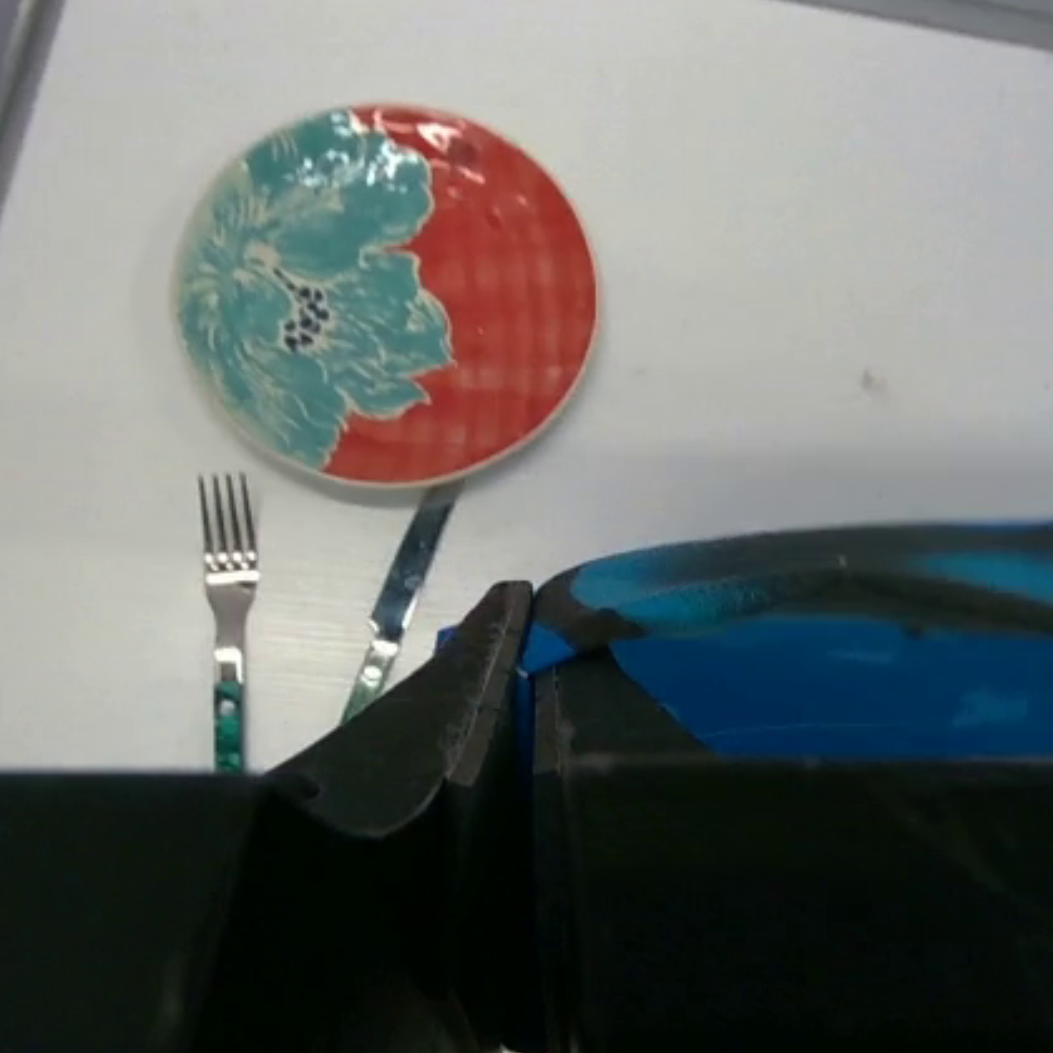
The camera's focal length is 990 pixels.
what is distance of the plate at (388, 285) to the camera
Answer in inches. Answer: The camera is 20.4 inches from the plate at (388, 285).
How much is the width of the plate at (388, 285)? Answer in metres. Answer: Probably around 0.214 metres.
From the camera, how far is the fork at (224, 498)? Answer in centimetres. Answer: It's roughly 48.5 centimetres from the lens.
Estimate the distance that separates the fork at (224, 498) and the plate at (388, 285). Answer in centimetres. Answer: Approximately 13.9 centimetres.
